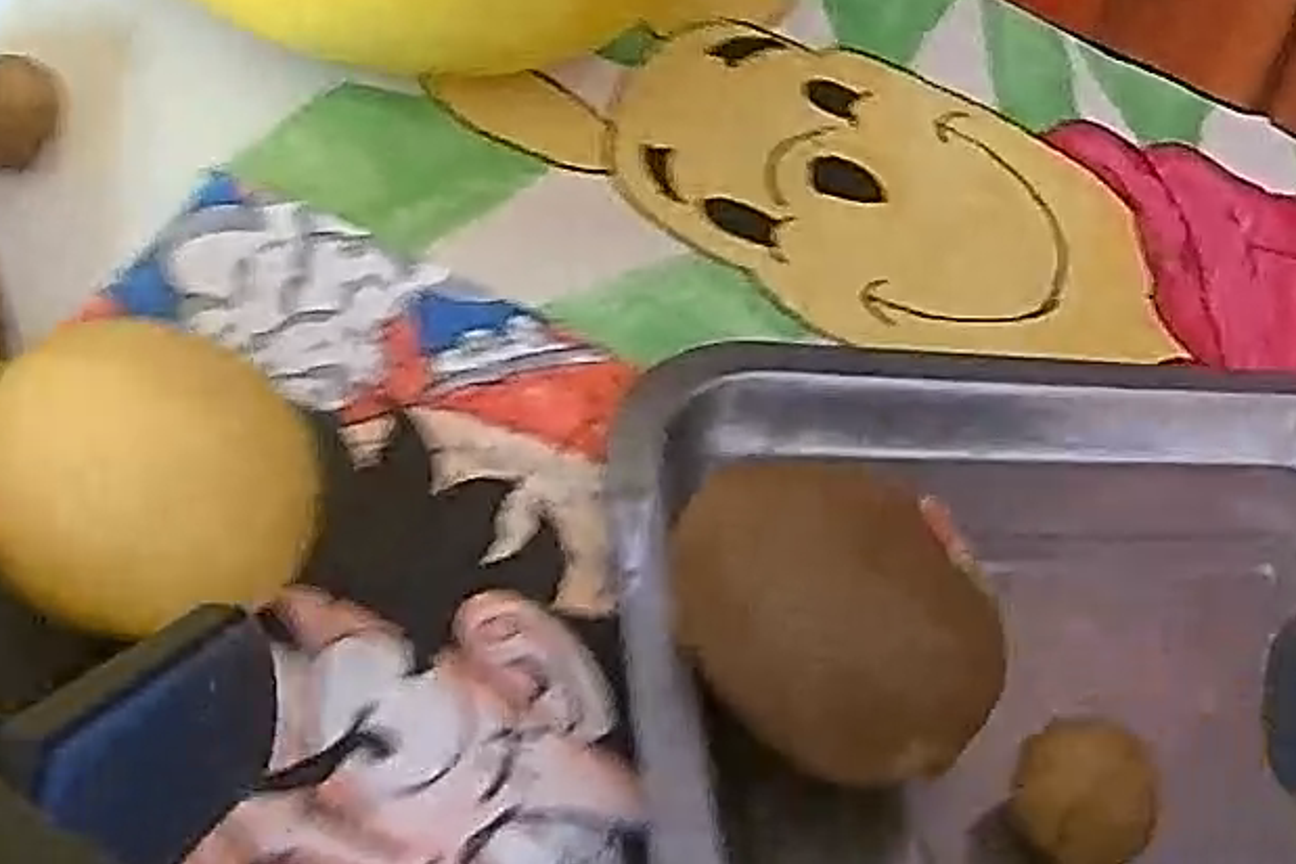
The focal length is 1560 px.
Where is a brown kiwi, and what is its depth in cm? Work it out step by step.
Position in the image: (836, 620)
Edge pixels: (701, 481), (969, 748)
Size in pixels = sqrt((969 - 701)**2 + (748 - 481)**2) = 378 px
True size ~ 6.7 cm
Depth = focal length * true size / size in pixels = 1560 * 6.7 / 378 = 27.7 cm
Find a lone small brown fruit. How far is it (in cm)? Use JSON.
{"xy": [9, 114], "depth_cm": 32.9}
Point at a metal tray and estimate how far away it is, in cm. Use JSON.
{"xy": [1198, 595], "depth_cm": 33.3}
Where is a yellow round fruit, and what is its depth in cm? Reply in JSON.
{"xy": [141, 480], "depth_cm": 23.0}
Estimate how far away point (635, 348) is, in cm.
35.4
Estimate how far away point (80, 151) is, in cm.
35.0
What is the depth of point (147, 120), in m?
0.368
